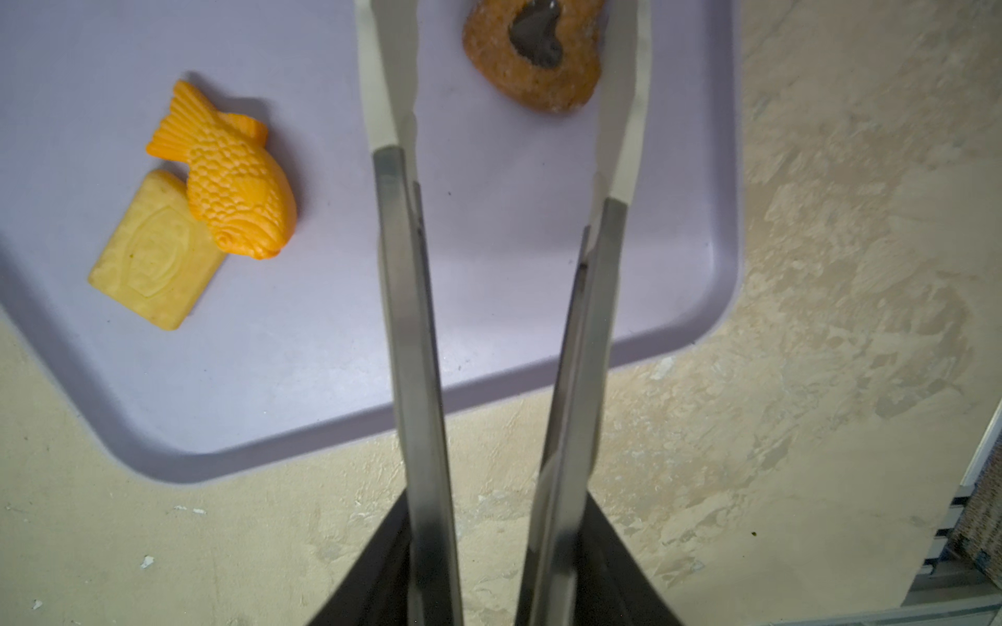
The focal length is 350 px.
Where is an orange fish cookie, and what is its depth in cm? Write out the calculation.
Location: (241, 199)
Edge pixels: (188, 196), (265, 141)
Size in pixels = √((265 − 188)² + (196 − 141)²) = 95 px
Actual size ≈ 3.5 cm
Depth = focal length × actual size / size in pixels = 350 × 3.5 / 95 = 12.9 cm
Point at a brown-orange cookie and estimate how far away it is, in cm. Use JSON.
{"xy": [555, 89], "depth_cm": 13.4}
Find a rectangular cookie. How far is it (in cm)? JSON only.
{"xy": [162, 257], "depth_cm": 14.9}
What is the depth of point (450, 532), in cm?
6.6
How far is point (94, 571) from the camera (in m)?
0.212
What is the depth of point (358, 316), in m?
0.170
